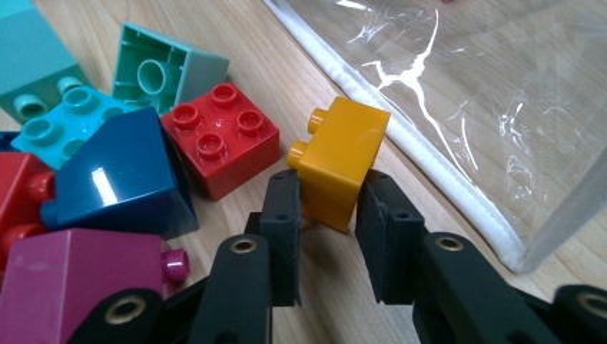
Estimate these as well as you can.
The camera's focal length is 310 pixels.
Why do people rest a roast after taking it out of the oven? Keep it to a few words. To keep the meat juicy
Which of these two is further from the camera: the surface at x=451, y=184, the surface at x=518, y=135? The surface at x=518, y=135.
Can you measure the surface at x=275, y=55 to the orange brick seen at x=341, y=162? 9.8 cm.
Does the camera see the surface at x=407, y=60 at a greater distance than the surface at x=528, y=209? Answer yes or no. Yes.
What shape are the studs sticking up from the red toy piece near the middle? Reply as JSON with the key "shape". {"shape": "cylinder"}
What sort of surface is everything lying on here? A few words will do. A light wood-grain surface
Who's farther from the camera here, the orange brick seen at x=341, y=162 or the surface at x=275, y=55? The surface at x=275, y=55.
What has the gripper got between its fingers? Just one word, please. brick
